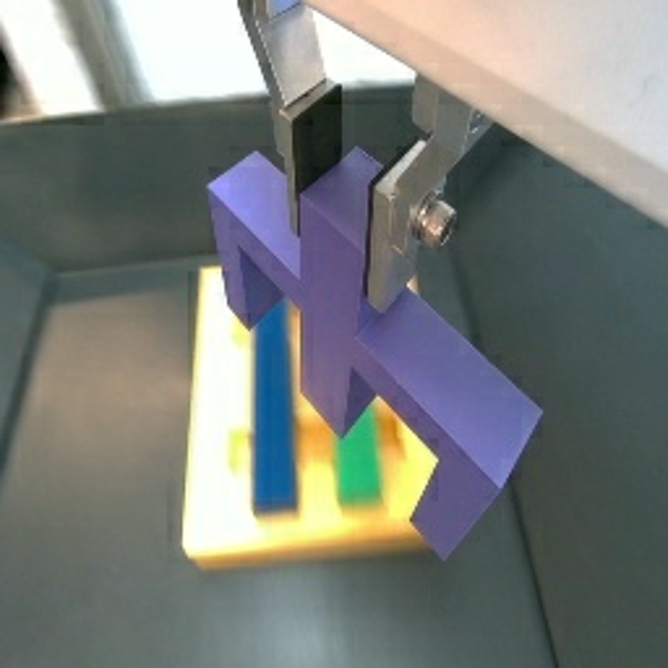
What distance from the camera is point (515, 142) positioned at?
48.5 centimetres

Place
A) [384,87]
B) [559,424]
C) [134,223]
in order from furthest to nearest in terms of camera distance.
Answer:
[134,223], [384,87], [559,424]

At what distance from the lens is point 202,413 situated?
1.275 ft

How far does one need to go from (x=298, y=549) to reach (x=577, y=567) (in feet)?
0.77

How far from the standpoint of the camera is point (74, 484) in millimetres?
418

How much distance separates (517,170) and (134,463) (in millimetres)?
494

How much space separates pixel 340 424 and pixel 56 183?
443 millimetres

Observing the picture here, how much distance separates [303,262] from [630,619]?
333mm

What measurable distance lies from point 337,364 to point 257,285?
0.07m

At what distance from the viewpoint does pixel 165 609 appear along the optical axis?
14.45 inches

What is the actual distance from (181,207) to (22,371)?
0.23 meters

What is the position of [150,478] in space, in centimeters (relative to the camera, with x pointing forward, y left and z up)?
(41.8, 18.2, -11.3)

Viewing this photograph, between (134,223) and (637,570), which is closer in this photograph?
(637,570)

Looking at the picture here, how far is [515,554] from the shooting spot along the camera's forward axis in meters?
0.38

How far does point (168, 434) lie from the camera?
1.439 feet

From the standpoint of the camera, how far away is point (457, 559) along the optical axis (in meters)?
0.38

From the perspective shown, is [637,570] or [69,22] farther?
[69,22]

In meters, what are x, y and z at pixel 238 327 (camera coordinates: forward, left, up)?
(0.429, 0.092, 0.005)

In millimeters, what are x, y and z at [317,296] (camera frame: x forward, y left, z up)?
(161, 4, 11)

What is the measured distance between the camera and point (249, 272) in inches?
8.07

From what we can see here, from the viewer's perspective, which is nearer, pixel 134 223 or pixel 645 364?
pixel 645 364

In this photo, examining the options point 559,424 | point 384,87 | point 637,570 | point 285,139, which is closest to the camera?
point 285,139

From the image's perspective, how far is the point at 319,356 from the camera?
7.12 inches
